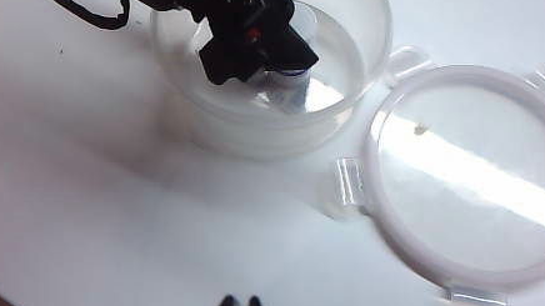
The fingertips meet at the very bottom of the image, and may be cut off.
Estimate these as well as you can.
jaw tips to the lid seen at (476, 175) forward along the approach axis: 24 cm
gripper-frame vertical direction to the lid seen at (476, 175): down
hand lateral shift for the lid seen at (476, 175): 13 cm right
